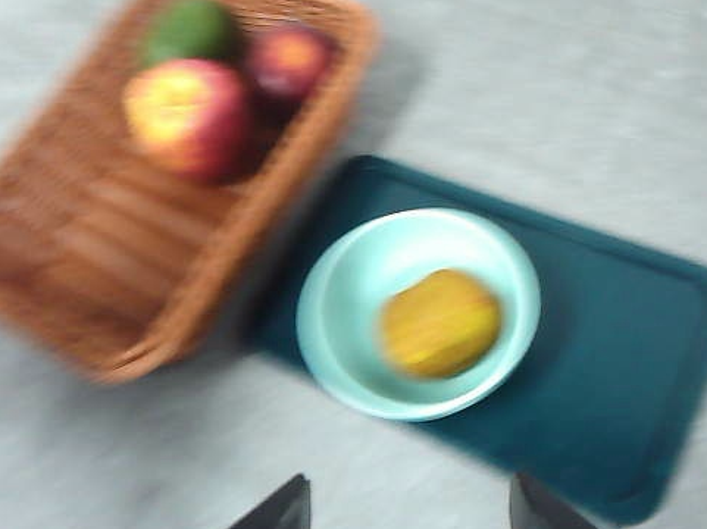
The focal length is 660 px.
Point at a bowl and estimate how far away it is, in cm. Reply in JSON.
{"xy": [352, 301], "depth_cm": 38.4}
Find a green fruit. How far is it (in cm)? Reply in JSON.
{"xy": [190, 30], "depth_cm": 44.0}
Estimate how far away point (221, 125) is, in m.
0.41
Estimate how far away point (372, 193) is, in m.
0.45
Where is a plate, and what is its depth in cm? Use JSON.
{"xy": [631, 368], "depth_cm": 37.3}
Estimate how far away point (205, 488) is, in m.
0.39
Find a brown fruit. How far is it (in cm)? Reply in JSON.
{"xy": [440, 324], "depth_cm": 35.2}
